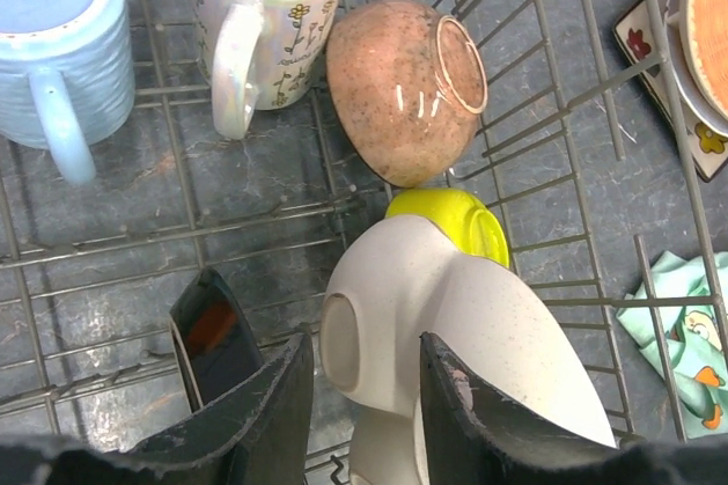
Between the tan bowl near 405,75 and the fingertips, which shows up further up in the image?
The tan bowl near 405,75.
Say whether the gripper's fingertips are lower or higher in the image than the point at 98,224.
Lower.
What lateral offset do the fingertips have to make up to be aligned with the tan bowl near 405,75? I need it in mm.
Right by 24 mm.
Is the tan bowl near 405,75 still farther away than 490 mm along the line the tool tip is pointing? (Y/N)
N.
